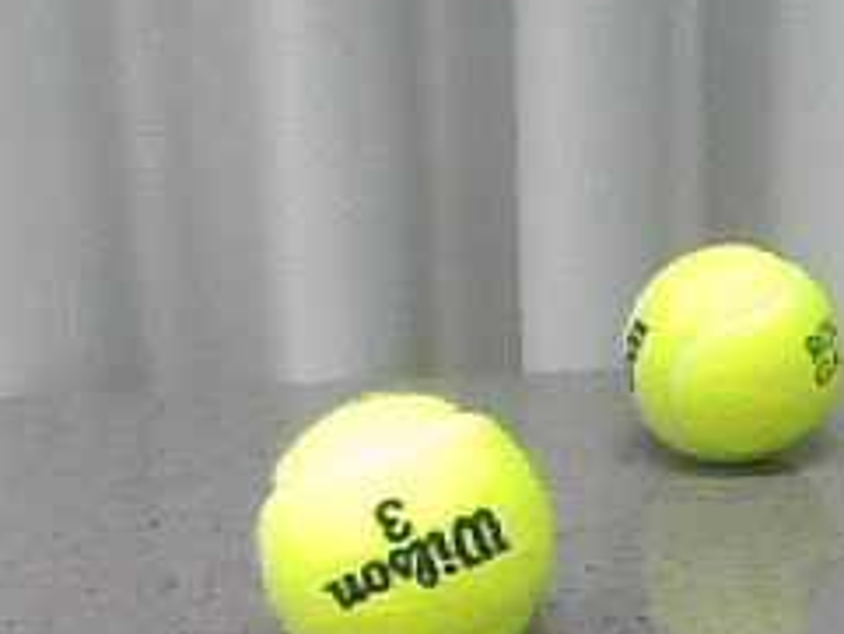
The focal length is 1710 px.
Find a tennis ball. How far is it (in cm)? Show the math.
Position in the image: (404, 520)
Opposite edges: (257, 535), (551, 535)
Size in pixels = 551 - 257 = 294 px
Real size: about 6.7 cm
Depth = focal length * real size / size in pixels = 1710 * 6.7 / 294 = 39.0 cm
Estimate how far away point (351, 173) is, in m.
0.650
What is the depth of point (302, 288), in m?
0.662
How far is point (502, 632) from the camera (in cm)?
38.7
